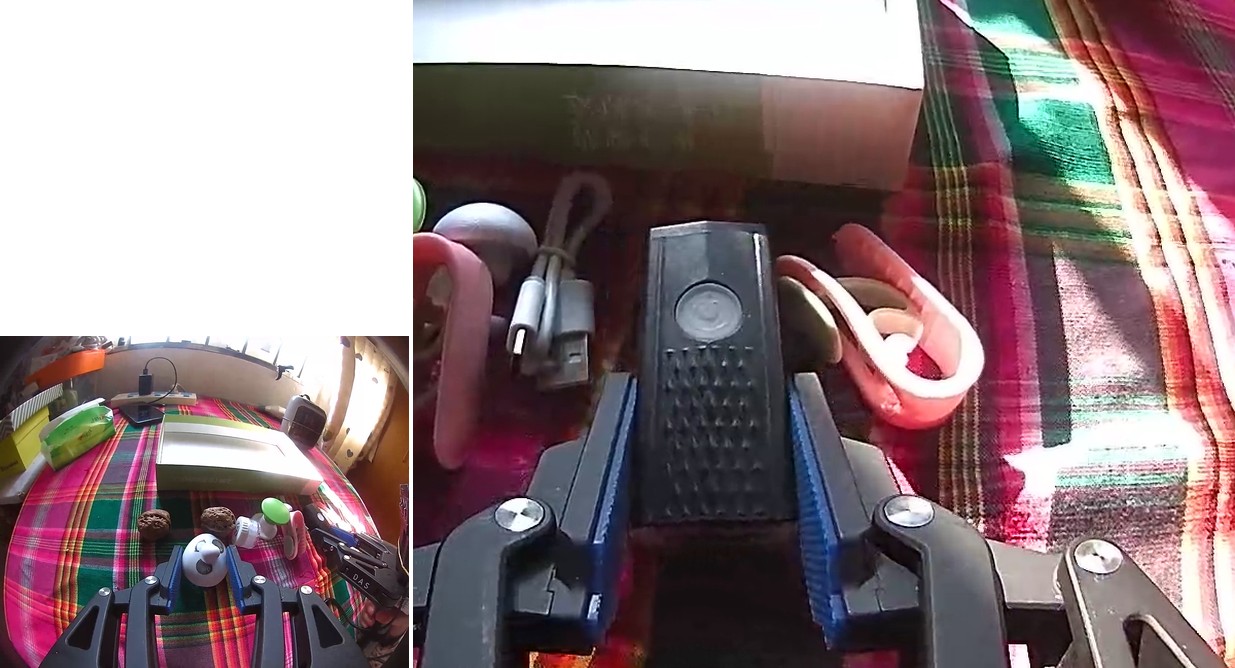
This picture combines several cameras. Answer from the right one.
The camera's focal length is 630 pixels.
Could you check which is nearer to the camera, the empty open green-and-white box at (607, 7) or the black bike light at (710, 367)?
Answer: the black bike light
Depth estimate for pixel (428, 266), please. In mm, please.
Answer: 107 millimetres
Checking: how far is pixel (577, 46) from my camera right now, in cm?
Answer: 18.8 centimetres
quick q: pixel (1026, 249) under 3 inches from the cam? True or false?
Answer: false
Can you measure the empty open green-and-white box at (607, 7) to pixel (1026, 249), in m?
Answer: 0.169 metres
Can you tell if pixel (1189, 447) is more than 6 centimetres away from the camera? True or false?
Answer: true
